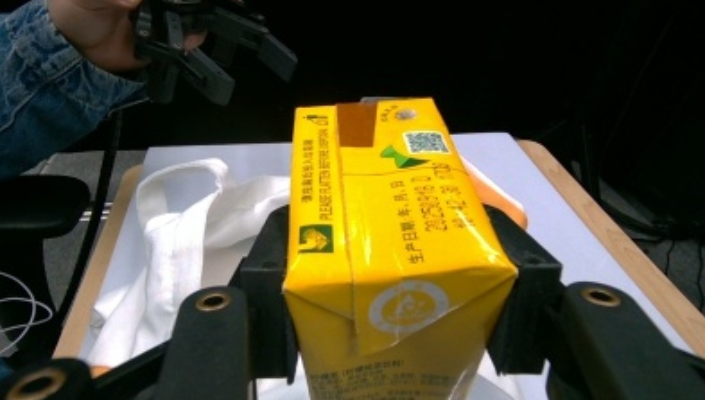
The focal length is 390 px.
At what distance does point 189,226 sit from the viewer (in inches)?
9.80

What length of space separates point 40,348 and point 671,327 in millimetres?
635

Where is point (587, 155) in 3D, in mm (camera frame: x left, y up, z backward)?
(-831, 158, -1377)

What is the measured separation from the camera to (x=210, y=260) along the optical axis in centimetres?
33.0

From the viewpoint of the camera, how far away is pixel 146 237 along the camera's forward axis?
0.860ft

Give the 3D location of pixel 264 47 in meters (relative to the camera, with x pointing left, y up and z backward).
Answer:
(0.080, 0.138, -0.353)

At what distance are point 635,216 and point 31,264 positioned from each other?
5.774ft

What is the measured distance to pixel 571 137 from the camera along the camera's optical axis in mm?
1409

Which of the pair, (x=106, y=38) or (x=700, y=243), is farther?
(x=700, y=243)

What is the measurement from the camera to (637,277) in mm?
410

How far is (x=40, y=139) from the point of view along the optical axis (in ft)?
1.198

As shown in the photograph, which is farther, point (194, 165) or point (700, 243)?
point (700, 243)

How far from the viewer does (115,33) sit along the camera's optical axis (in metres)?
0.319

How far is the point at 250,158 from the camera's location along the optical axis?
492 millimetres

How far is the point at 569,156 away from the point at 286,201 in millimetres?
1436

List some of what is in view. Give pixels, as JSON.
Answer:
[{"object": "yellow drink carton", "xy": [393, 259]}]

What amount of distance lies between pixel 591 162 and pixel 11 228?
1.565 m

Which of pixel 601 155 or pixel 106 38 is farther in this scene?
pixel 601 155
